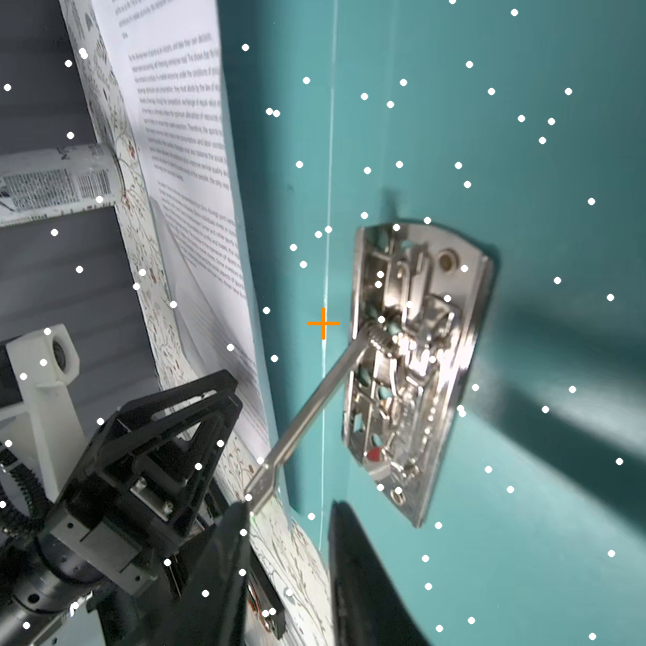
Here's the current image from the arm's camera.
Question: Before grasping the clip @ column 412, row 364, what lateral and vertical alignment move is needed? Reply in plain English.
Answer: 1.5 inches to the right and 1.1 inches up, then it's aligned.

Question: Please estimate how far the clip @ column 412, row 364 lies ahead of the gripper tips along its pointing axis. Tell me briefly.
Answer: 1.0 inches or so.

